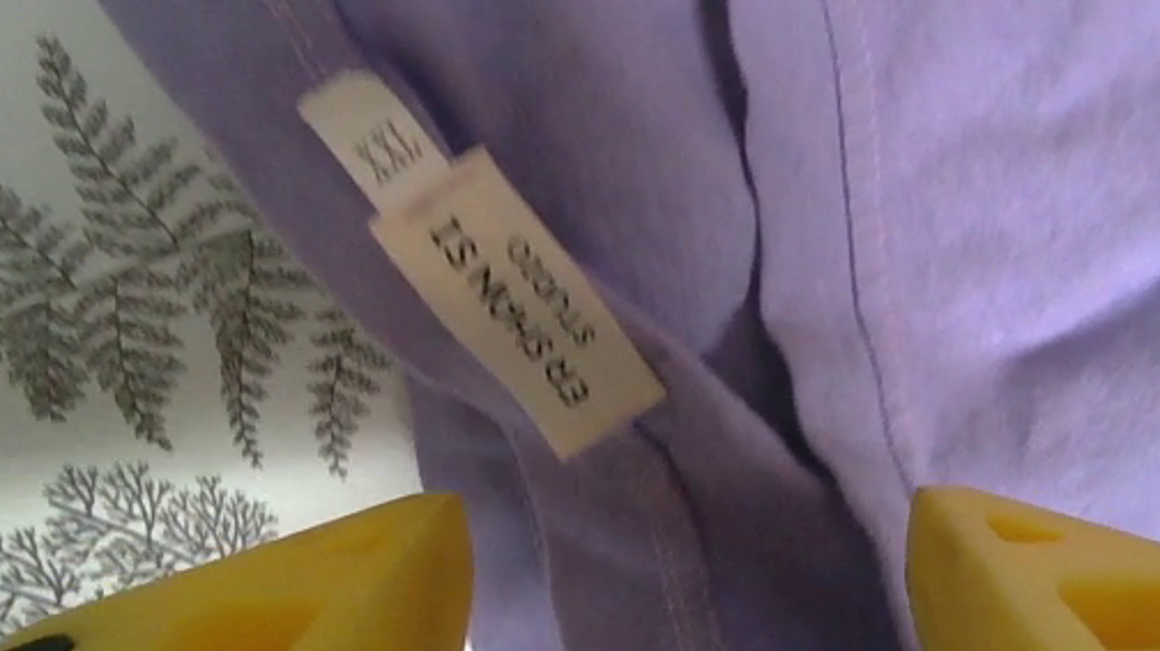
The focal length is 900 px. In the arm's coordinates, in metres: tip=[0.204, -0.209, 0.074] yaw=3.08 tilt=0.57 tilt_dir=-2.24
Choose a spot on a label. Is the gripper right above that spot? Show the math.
Label: pixel (367, 125)
Spot straight below the gripper: (611, 453)
Gap right in the image ≈ -0.031 m
Gap up in the image ≈ 0.044 m
Image right, in the arm's axes = (cos(yaw), sin(yaw)) = (cos(3.08), sin(3.08)) = (-0.998, 0.062)
Image up, in the arm's axes = (-sin(yaw), cos(yaw)) = (-0.062, -0.998)
Move = gap right × image right + gap up × image up = -0.031 × (-0.998, 0.062) + 0.044 × (-0.062, -0.998) = (0.028, -0.046) m
Goal = tip + move = (0.204, -0.209) + (0.028, -0.046) = (0.232, -0.255) m
Distance to move = √(0.028² + (-0.046)²) = 0.054 m
Lined up (within 0.02 m)? 0.054 ≥ 0.02, so no
